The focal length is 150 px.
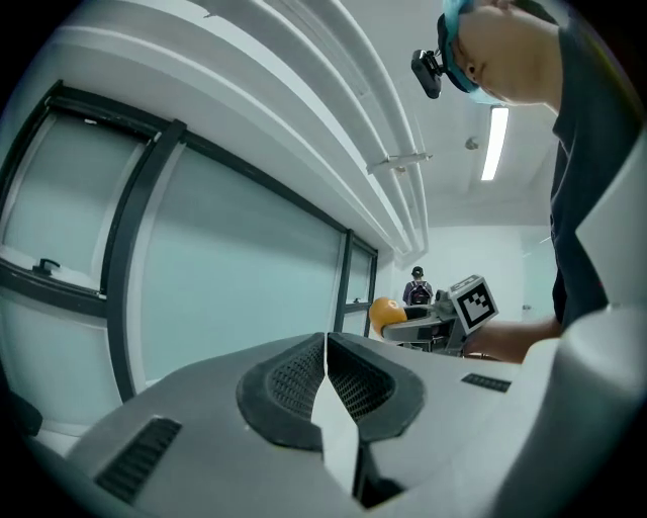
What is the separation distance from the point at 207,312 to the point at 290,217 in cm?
87.2

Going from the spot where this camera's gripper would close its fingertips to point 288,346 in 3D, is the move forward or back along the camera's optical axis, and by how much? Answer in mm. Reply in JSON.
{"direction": "back", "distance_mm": 22}

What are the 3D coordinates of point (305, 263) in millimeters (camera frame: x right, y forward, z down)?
(-179, 1308, 53)

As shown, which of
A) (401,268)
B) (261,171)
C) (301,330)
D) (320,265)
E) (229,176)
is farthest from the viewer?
(401,268)

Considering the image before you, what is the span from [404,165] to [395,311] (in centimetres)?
104.9

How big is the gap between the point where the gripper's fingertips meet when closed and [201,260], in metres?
0.89

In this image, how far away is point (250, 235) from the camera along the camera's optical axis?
91.2 centimetres

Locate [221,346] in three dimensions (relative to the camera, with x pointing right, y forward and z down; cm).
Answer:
(-63.3, 73.8, 54.1)

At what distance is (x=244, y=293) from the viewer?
880mm

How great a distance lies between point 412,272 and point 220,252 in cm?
234.1

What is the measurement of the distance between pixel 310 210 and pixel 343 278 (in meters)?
0.80

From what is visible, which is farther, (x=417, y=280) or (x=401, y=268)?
(x=401, y=268)

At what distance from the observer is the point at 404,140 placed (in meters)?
0.72

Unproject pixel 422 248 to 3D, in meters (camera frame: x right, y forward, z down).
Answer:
(1.914, 2.754, -0.182)

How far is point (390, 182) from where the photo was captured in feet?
3.72

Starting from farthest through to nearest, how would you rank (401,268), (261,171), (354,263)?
1. (401,268)
2. (354,263)
3. (261,171)

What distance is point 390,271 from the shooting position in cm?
225.1

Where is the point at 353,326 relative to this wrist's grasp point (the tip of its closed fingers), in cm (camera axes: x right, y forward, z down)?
(37.2, 191.6, 92.2)

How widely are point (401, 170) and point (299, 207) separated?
2.951 feet

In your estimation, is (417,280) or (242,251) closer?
(242,251)

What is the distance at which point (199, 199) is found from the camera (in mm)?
657

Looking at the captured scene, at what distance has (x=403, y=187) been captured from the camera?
2712 mm

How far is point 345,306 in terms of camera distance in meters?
1.74

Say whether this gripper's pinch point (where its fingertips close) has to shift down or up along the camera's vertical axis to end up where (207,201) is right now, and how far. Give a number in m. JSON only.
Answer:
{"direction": "up", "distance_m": 0.364}

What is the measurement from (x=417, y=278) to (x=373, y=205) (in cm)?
131.7

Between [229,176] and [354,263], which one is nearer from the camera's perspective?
[229,176]

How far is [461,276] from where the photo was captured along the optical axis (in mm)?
2314
